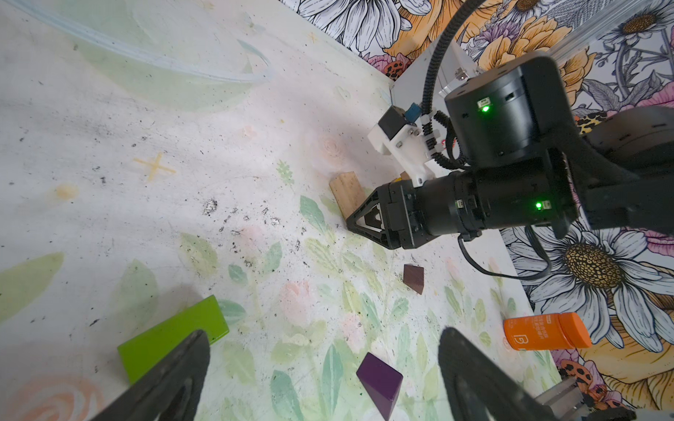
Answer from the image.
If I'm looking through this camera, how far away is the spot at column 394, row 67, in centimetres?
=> Looks like 69.7 centimetres.
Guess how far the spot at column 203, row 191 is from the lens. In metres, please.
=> I'd say 0.243 metres.
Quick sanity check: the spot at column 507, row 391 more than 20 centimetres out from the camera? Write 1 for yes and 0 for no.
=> 0
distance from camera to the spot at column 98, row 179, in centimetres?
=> About 19.3 centimetres.
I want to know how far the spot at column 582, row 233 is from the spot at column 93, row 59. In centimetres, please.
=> That's roughly 94.9 centimetres.
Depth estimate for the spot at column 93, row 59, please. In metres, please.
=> It's 0.226 metres away.
